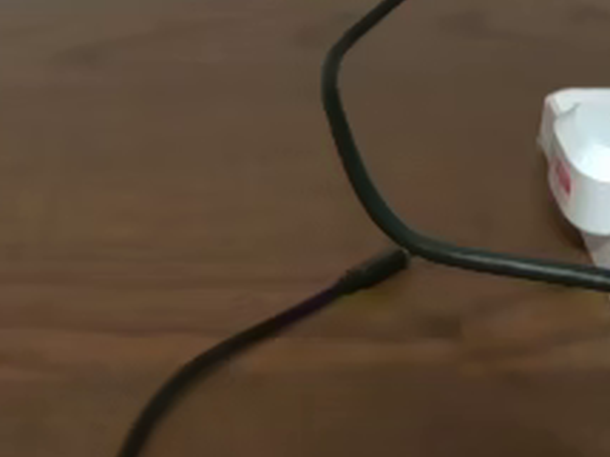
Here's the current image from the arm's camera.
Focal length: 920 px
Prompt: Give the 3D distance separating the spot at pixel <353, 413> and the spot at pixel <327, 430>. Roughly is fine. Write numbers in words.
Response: eleven millimetres

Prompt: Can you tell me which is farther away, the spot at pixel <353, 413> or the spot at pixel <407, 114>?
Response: the spot at pixel <407, 114>

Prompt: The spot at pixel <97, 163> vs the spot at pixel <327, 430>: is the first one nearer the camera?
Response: no

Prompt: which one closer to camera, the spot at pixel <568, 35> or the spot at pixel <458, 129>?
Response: the spot at pixel <458, 129>

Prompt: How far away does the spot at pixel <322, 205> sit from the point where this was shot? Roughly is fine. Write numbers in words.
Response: four hundred five millimetres

